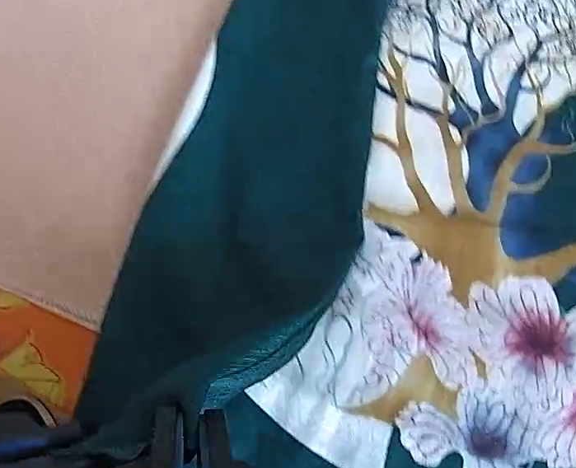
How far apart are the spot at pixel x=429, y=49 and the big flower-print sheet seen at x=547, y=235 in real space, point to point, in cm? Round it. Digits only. 10
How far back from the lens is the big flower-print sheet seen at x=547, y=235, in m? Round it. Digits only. 0.18
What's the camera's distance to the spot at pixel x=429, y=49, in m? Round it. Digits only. 0.23
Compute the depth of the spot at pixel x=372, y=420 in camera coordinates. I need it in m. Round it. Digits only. 0.16
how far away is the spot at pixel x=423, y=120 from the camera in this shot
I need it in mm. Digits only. 212
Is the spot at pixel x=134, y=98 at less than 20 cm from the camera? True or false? False
